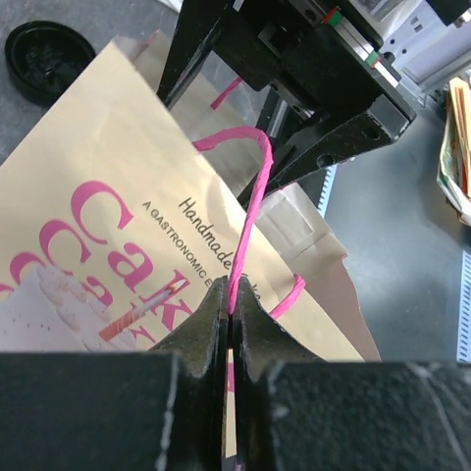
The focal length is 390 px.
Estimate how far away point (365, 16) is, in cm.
16.1
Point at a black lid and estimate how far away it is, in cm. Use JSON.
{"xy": [47, 54], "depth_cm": 41.2}
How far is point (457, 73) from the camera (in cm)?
78.5
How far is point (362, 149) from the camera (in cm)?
19.0
